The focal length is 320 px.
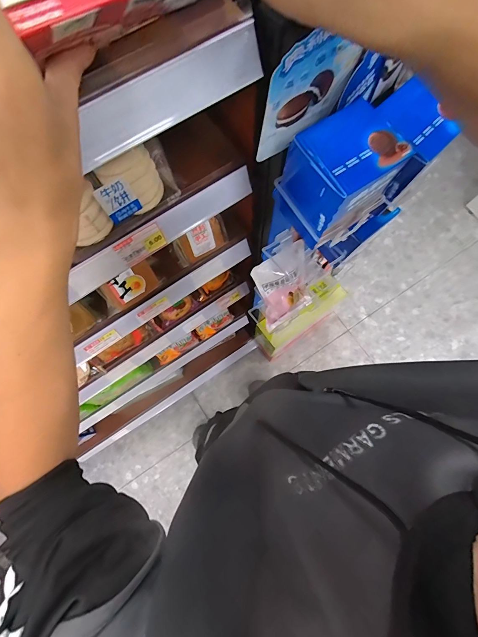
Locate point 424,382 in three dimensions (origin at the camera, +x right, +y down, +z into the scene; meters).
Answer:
(0.182, 0.063, 0.310)

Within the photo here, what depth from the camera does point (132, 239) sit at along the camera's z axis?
16.14 inches

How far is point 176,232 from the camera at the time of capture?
19.48 inches

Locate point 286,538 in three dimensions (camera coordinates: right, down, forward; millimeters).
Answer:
(31, 143, 206)

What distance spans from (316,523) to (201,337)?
2.832ft

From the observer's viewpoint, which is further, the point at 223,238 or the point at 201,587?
the point at 223,238

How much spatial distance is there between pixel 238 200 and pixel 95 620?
456mm

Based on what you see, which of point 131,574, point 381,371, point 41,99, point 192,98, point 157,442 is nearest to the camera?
point 41,99

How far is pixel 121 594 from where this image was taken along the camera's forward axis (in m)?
0.18

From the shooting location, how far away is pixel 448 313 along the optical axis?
163.2 centimetres

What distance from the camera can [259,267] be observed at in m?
0.61

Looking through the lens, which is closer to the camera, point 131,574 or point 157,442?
point 131,574

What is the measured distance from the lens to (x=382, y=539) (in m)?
0.18

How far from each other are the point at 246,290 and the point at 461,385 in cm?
63.1

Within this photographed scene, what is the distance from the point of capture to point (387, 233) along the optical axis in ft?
5.60

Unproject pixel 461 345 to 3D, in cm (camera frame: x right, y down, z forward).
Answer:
(108.5, 13.3, 154.4)

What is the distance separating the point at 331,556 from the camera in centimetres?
18.1

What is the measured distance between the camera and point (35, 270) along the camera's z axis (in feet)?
0.68

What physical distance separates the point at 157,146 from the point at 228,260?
30.3 centimetres

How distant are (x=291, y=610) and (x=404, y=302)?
66.85 inches

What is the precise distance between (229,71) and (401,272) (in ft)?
5.36

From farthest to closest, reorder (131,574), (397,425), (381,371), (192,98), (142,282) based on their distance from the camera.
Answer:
(142,282)
(381,371)
(192,98)
(397,425)
(131,574)
